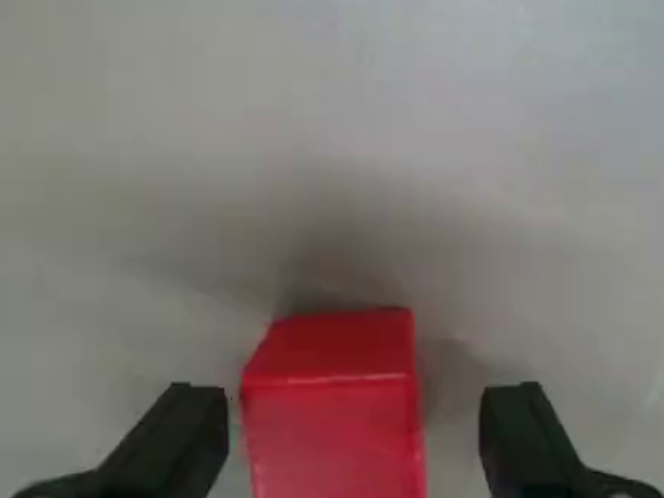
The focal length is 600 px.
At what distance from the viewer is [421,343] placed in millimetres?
207

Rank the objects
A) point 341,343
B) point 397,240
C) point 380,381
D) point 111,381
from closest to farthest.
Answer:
point 380,381
point 341,343
point 397,240
point 111,381

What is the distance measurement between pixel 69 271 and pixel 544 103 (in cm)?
17.0

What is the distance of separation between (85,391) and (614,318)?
18.8cm

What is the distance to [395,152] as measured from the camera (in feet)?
0.633

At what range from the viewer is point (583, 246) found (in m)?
0.193

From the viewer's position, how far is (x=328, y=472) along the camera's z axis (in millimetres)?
164

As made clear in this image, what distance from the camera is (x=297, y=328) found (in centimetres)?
19.6

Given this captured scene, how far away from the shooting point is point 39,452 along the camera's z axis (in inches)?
9.19

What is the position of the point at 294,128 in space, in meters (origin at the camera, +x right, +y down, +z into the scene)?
(-0.012, -0.040, 0.195)

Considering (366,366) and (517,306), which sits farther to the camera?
(517,306)

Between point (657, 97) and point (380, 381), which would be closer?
point (380, 381)

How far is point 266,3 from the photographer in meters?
0.187

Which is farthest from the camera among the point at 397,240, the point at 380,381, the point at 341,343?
the point at 397,240

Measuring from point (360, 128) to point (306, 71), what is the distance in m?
0.025

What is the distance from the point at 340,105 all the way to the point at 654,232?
0.113 metres

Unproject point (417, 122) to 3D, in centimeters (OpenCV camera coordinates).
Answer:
(2.8, -4.1, 19.0)

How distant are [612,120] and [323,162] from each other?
0.095 m

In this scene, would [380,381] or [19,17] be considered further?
[19,17]

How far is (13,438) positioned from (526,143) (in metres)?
0.211

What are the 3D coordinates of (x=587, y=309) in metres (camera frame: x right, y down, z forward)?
(0.088, 0.021, 0.198)

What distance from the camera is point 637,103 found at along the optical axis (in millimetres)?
180

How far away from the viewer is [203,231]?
0.678 feet
